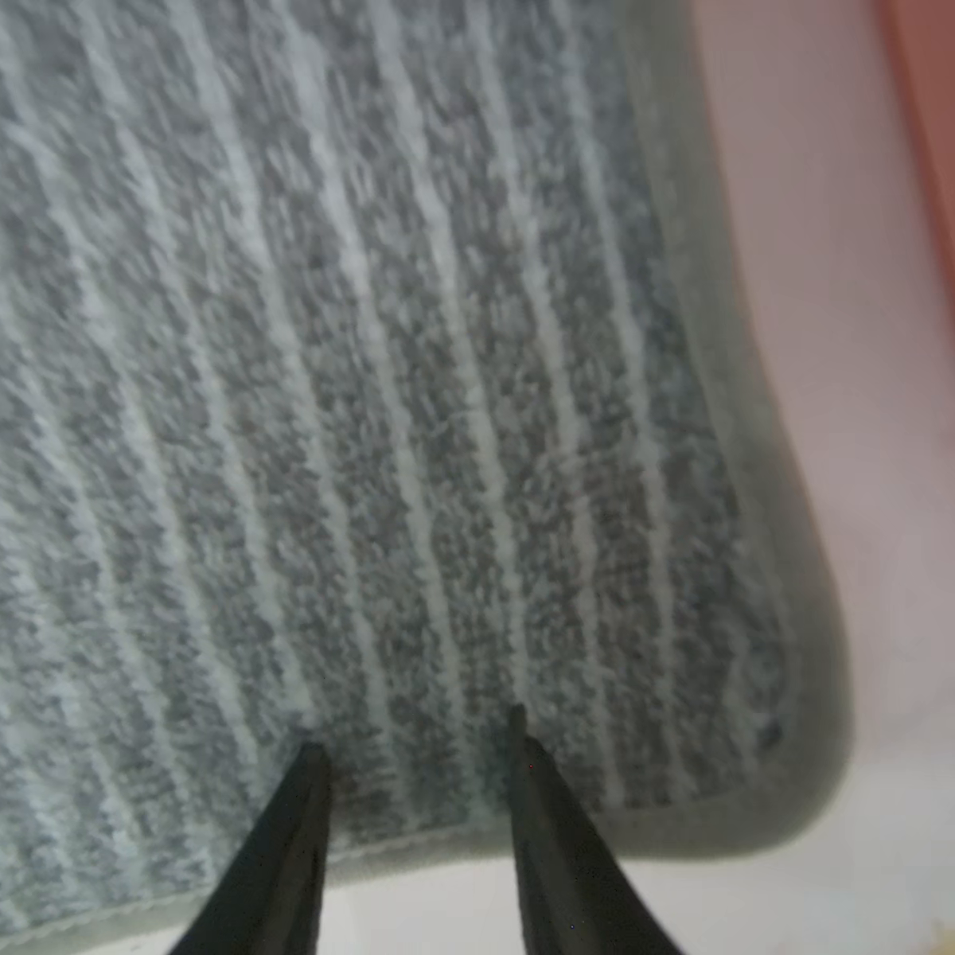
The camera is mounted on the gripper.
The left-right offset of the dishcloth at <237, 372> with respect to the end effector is 3 cm left.
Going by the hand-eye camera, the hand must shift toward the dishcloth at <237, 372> up.
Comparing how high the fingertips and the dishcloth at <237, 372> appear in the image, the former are lower.
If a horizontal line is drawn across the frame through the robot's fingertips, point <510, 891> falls below it.
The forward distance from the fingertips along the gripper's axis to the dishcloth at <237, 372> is 2 cm.
